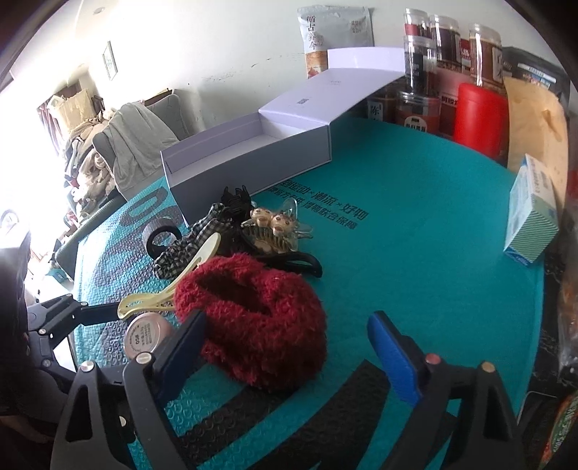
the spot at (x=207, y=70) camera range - 669 mm
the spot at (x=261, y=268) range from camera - 135 mm
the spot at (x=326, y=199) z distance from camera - 237 mm
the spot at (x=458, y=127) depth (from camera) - 234 mm
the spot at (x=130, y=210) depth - 315 mm
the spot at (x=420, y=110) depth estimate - 254 mm
